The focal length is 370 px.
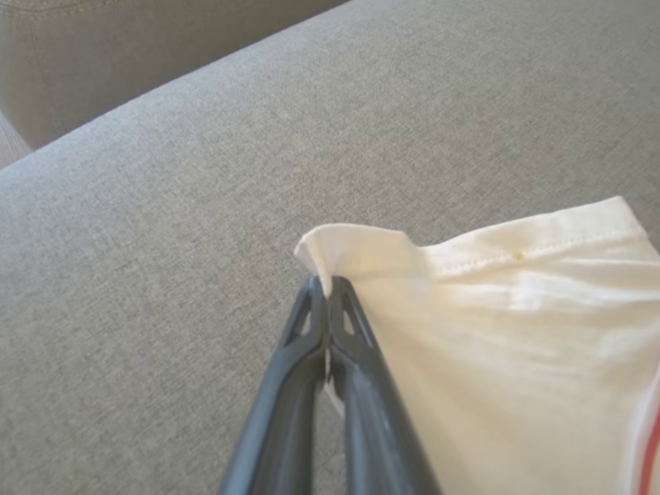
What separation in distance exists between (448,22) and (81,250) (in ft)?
0.67

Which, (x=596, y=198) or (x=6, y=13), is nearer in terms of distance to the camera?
(x=596, y=198)

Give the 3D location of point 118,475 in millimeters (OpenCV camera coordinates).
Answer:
(-60, 64, 99)

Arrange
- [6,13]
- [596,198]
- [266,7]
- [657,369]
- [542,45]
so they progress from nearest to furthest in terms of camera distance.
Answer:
[657,369], [596,198], [542,45], [6,13], [266,7]

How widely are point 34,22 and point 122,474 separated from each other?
0.31 meters

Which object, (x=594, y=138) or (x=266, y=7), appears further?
(x=266, y=7)

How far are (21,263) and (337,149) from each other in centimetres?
12.5

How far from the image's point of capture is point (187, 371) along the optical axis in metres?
0.11

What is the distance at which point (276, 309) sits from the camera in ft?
0.39

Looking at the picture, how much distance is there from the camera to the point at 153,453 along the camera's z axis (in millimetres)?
101

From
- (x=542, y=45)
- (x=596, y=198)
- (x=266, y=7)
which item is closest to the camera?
(x=596, y=198)

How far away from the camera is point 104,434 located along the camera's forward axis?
10.3 cm

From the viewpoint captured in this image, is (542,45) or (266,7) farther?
(266,7)

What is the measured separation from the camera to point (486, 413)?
0.11 meters

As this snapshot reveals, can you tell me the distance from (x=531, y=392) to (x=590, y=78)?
154 mm

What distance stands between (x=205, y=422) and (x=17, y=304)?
7.8 cm

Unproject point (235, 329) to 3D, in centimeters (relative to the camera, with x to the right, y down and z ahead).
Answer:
(-3.0, 2.6, 11.7)

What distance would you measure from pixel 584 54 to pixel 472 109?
0.08 meters

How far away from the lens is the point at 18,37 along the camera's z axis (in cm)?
25.0

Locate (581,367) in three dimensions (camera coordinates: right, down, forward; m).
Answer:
(0.080, 0.038, 0.114)

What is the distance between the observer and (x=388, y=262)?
125 millimetres

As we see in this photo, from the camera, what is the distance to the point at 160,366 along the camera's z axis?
111mm

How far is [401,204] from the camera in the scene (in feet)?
0.46
